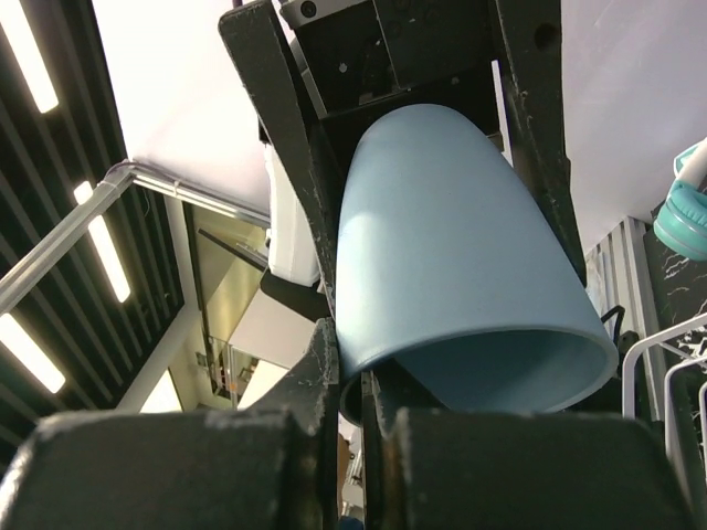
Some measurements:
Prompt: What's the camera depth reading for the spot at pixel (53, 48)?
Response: About 77.0 inches.

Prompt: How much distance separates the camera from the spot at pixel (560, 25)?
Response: About 5.3 inches.

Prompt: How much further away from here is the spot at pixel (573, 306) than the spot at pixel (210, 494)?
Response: About 2.9 inches.

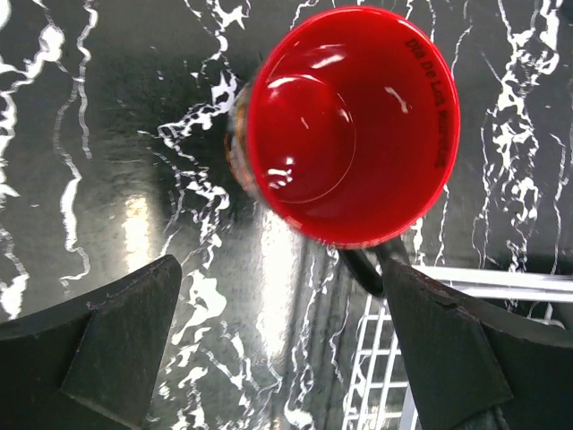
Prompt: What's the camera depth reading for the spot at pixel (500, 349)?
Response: About 2.8 inches.

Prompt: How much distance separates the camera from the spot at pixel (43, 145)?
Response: About 8.6 inches.

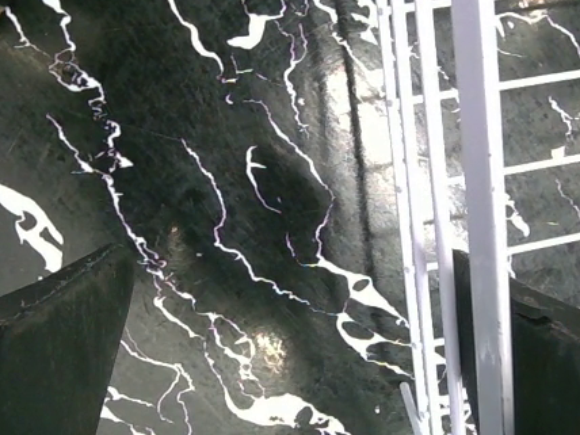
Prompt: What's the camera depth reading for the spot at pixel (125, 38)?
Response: About 7.3 inches.

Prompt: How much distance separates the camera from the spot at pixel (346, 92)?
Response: About 7.8 inches.

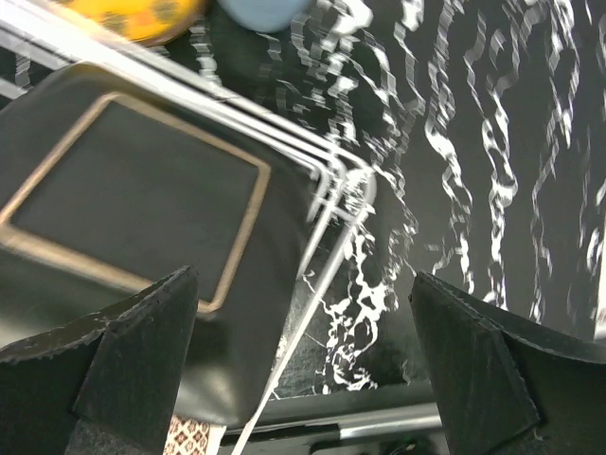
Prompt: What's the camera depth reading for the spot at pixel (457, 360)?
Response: About 4.1 inches.

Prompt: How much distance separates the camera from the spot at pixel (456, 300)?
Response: About 4.3 inches.

